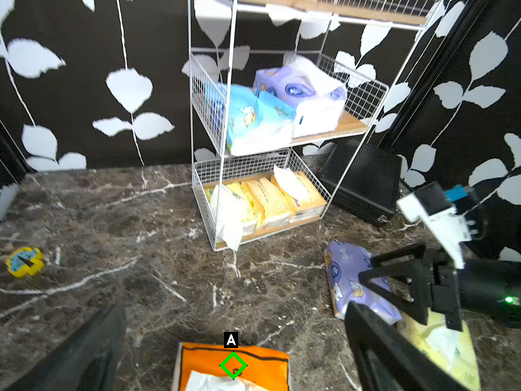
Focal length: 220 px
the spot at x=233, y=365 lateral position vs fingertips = left by 0.007 m
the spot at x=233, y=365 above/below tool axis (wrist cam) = down by 0.225 m
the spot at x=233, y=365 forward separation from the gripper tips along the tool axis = 0.092 m
